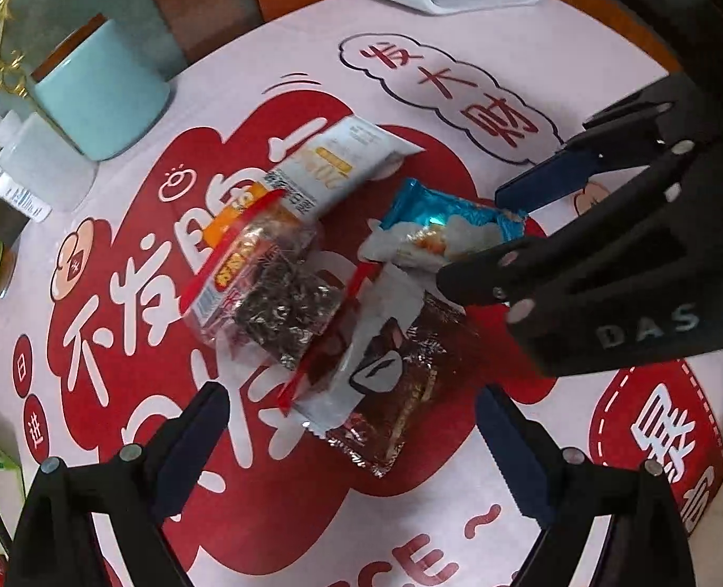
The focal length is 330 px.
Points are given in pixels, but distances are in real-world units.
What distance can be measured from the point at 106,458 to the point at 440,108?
0.32 meters

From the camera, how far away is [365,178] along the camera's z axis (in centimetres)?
16.3

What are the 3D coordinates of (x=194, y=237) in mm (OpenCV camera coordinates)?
(-102, -35, 179)

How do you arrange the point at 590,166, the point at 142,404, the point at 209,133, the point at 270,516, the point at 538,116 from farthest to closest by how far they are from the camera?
the point at 209,133, the point at 538,116, the point at 142,404, the point at 270,516, the point at 590,166

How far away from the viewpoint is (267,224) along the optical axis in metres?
0.15

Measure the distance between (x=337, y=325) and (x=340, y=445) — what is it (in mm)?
53

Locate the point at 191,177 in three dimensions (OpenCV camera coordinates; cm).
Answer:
(-11.9, -8.3, 19.7)

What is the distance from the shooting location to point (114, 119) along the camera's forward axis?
0.635 feet

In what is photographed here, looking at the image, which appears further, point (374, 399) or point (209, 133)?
point (209, 133)

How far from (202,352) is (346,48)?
0.27 metres

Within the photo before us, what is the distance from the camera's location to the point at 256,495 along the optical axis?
12.9cm

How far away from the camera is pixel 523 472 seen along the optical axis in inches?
2.84

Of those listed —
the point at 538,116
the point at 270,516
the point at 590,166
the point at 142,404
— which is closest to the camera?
the point at 590,166

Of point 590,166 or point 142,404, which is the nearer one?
point 590,166

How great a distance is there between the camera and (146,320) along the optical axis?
16.5cm

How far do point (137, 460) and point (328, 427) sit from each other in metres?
0.08

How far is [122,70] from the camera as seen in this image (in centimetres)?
16.9

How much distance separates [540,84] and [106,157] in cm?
39.6

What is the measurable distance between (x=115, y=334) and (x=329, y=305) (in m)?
0.15

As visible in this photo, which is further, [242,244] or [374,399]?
[242,244]

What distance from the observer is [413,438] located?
132 mm

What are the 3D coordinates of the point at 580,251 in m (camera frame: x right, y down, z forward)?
(0.054, -0.011, 0.066)

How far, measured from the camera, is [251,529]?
122mm
